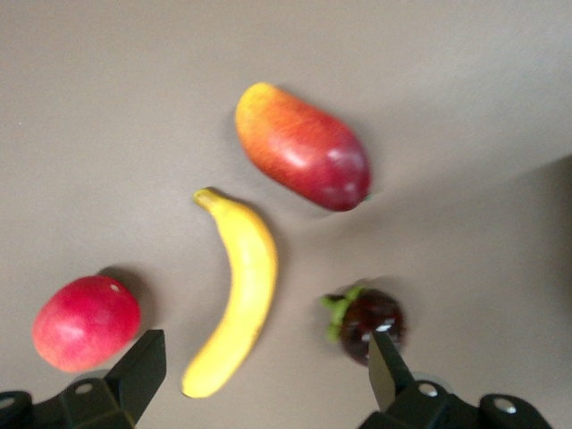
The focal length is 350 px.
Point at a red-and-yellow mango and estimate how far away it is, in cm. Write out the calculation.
Pixel: (304, 147)
Opposite edges: (236, 108), (370, 187)
Size in pixels = √((370 − 236)² + (187 − 108)²) = 156 px
Real size ≈ 11.7 cm
Distance = focal length × real size / size in pixels = 350 × 11.7 / 156 = 26.2 cm
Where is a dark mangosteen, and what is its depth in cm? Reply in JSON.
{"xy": [371, 323], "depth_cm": 26.6}
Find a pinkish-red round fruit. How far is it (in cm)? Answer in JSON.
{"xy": [85, 323], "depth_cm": 27.0}
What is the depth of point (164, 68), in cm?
29.6
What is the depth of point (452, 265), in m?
0.30
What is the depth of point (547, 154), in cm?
28.3
